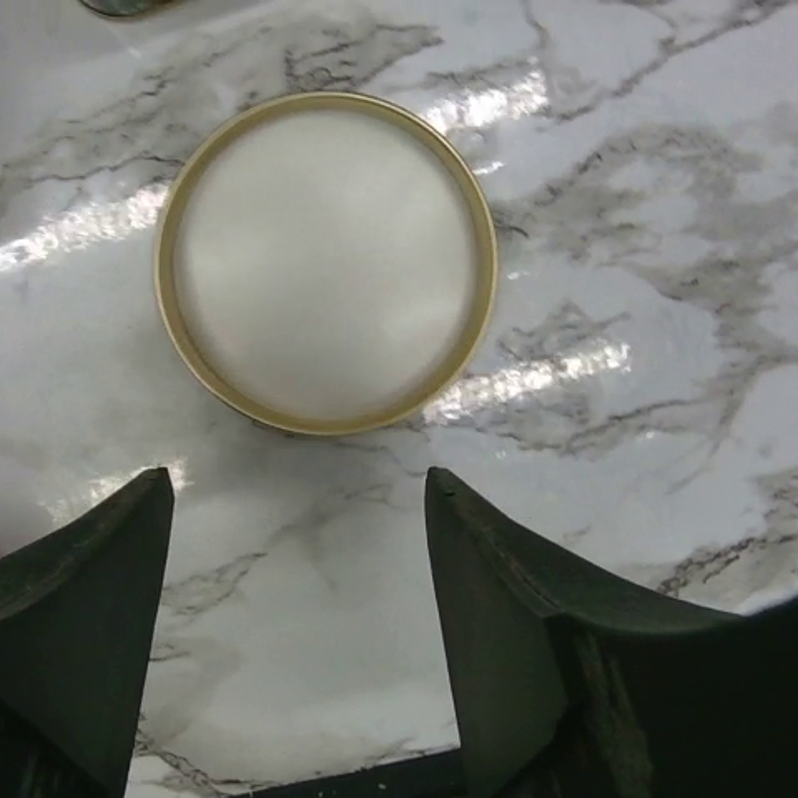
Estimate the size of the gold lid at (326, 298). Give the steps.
True span: about 8.8 cm
Edge pixels: (326, 92), (326, 434)
Apparent span = 434 - 92 = 342 px
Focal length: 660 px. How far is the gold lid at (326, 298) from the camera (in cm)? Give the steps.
Depth = focal length * true span / apparent span = 660 * 8.8 / 342 = 17.0 cm
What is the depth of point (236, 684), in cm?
20.3
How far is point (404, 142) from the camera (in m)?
0.167
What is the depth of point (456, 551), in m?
0.110
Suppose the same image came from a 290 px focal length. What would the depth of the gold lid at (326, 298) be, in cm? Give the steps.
Depth = focal length * true span / apparent span = 290 * 8.8 / 342 = 7.5 cm
